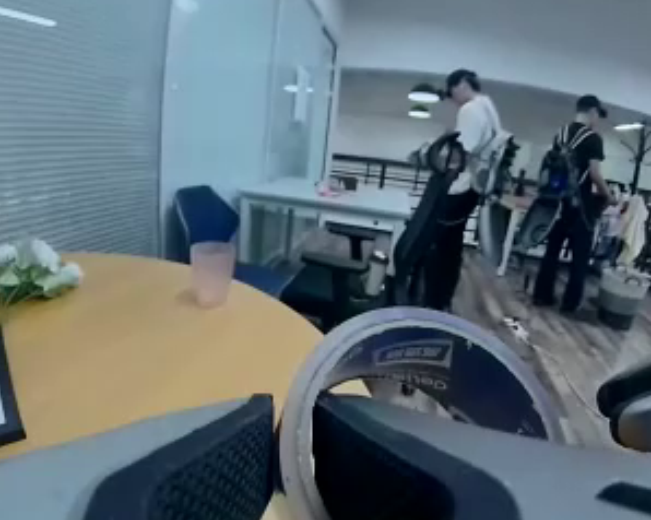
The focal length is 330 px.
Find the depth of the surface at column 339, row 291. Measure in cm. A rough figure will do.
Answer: 120cm
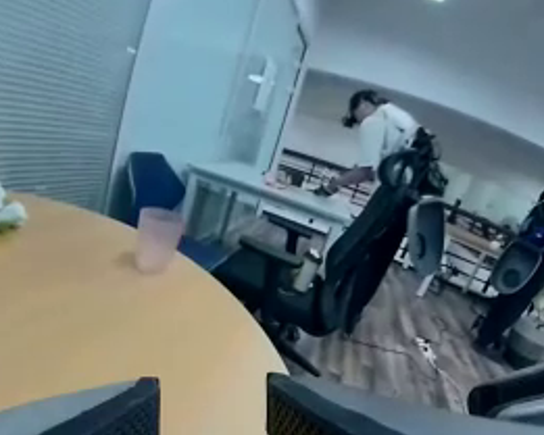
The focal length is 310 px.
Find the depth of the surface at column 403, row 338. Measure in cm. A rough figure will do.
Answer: 221cm
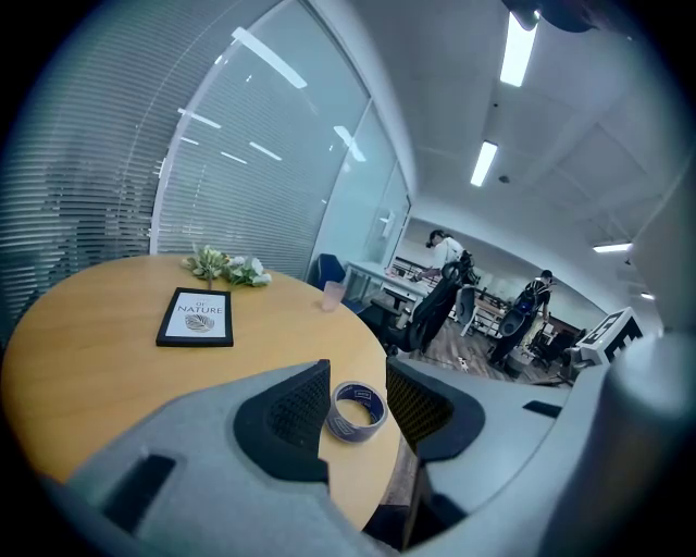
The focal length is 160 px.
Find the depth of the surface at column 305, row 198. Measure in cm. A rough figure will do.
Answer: 108cm
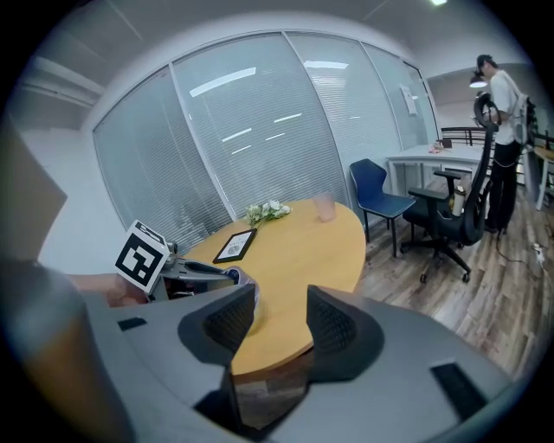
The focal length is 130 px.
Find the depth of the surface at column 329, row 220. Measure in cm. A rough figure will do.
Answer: 48cm
